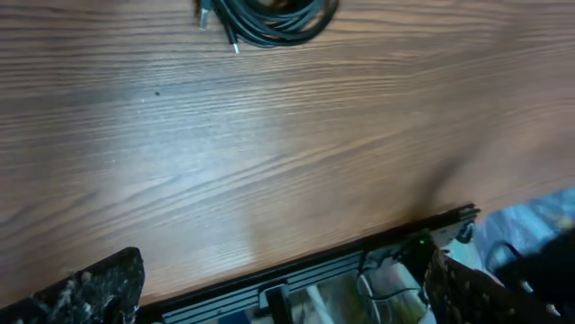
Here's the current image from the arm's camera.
- depth from camera for the surface at [353, 204]
- 16.1 in
- Of the surface at [503, 117] and the surface at [520, 301], which sits deeper in the scene?
- the surface at [503, 117]
- How far does the camera sit from the surface at [132, 211]?
- 11.2 in
- Estimate depth: the surface at [295, 215].
- 14.8 in
